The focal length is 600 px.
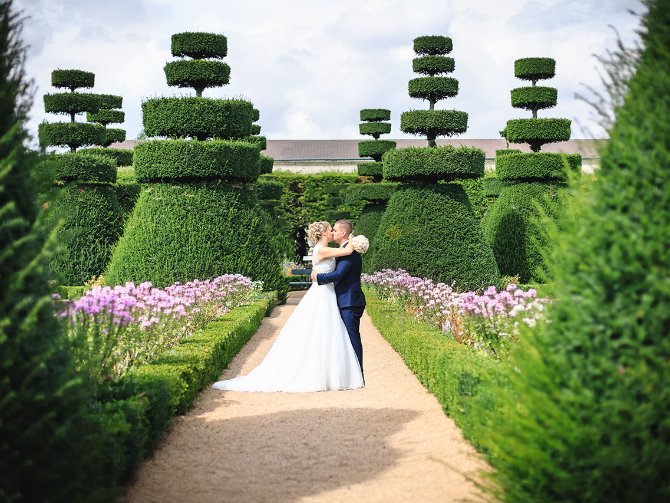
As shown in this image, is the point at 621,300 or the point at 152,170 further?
the point at 152,170

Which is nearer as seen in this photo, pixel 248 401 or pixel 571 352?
pixel 571 352

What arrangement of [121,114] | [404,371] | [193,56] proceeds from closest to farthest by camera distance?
[404,371] → [193,56] → [121,114]

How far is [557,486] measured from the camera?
259 cm

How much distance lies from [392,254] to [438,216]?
118 centimetres

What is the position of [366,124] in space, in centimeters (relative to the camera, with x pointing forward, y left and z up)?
(2482, -129, 523)

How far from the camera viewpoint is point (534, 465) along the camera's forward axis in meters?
2.68

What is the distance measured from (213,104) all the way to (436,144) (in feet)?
17.5

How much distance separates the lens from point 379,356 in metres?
8.28

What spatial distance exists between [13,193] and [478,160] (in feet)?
36.2

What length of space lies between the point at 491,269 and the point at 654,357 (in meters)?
9.47

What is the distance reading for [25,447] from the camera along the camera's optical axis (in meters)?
2.56

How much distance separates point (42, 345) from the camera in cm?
268

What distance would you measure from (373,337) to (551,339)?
7409 millimetres

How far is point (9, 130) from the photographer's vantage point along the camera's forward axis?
2.83 meters

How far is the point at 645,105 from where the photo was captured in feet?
8.72

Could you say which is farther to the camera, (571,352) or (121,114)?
(121,114)

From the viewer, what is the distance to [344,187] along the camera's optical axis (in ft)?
87.6

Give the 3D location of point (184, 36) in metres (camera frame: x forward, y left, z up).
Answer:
(13.45, 3.37, 4.82)

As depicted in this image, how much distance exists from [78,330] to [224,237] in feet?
24.2

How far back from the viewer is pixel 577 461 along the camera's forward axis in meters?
2.53

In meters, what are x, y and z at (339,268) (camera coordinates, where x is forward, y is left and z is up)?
(6.55, -0.04, -0.18)

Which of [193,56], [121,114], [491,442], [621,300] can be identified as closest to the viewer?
[621,300]
